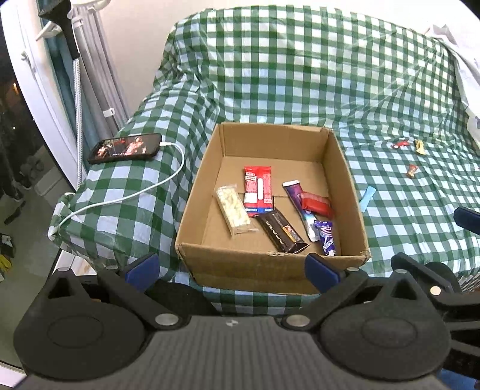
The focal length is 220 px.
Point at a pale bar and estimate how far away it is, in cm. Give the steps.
Pixel: (233, 211)
Endpoints: (223, 215), (244, 206)
Apparent span = √((244 − 223)² + (215 − 206)²) = 23 px
True span ≈ 4.3 cm
Depth = focal length × true span ÷ apparent span = 220 × 4.3 ÷ 23 = 41.1 cm
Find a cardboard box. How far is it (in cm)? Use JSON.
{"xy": [270, 258], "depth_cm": 28.2}
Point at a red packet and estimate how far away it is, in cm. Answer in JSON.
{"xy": [259, 192], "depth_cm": 46.9}
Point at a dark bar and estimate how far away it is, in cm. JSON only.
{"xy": [282, 234], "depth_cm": 39.0}
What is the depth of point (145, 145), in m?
0.406
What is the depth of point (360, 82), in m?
0.617
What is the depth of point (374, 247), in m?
0.386
